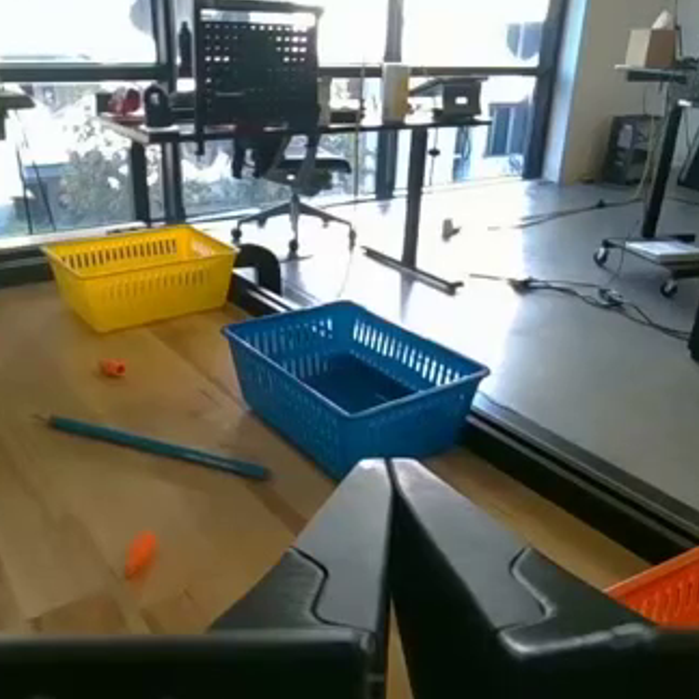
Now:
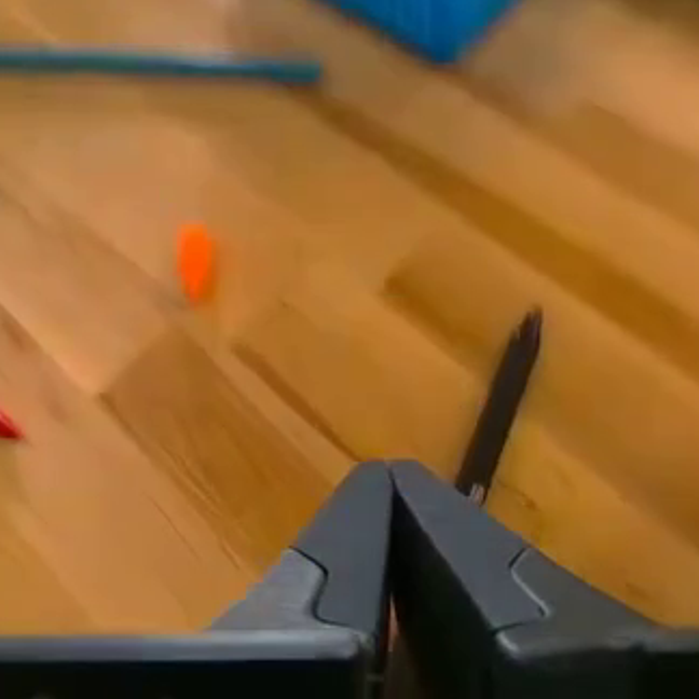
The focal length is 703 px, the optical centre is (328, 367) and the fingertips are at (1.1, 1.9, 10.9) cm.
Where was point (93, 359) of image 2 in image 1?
[40, 597]
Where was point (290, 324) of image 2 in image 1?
[186, 607]
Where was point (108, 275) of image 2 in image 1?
[79, 553]
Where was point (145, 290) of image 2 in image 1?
[99, 566]
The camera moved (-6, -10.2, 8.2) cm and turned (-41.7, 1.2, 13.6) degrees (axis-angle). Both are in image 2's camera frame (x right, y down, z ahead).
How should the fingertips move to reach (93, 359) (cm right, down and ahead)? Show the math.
In image 1: (40, 597)
Lens distortion: small
With the camera's turn undone = (40, 597) rotated by (41.7, -1.2, -13.6) degrees = (21, 133)
Parallax in y = 133 - 359 = -226 px
Pixels from centre = 133 - 367 = -234 px
Depth = (focal length * move down - pixels from centre * move ahead) / parallax = (703 * (-10.2) - (-234) * 8.2) / (-226) = (-7170.6 - (-1918.8)) / (-226) = -5251.8 / (-226) = 23.2 cm
Right of the camera = (x - centre x) * depth / focal length = (93 - 328) * 23.2 / 703 = -7.8 cm
Down from the camera = (y - centre y) * depth / focal length = (359 - 367) * 23.2 / 703 = -0.3 cm
From the fingertips = (right, down, depth) - fingertips = (-7.8, -0.3, 23.2) - (1.1, 1.9, 10.9) = (-8.9, -2.2, 12.3) cm
If I closed now, would that point be between the fingertips? no
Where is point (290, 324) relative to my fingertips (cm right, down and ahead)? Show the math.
In image 1: (186, 607)
Lens distortion: small
With the camera's turn undone = (186, 607) rotated by (41.7, -1.2, -13.6) degrees = (166, 107)
Parallax in y = 107 - 324 = -217 px
Pixels from centre = 107 - 367 = -260 px
Depth = (focal length * move down - pixels from centre * move ahead) / parallax = (703 * (-10.2) - (-260) * 8.2) / (-217) = (-7170.6 - (-2132)) / (-217) = -5038.6 / (-217) = 23.2 cm
Right of the camera = (x - centre x) * depth / focal length = (290 - 328) * 23.2 / 703 = -1.3 cm
Down from the camera = (y - centre y) * depth / focal length = (324 - 367) * 23.2 / 703 = -1.4 cm
From the fingertips = (right, down, depth) - fingertips = (-1.3, -1.4, 23.2) - (1.1, 1.9, 10.9) = (-2.4, -3.3, 12.3) cm
If I closed now, would that point be between the fingertips? no
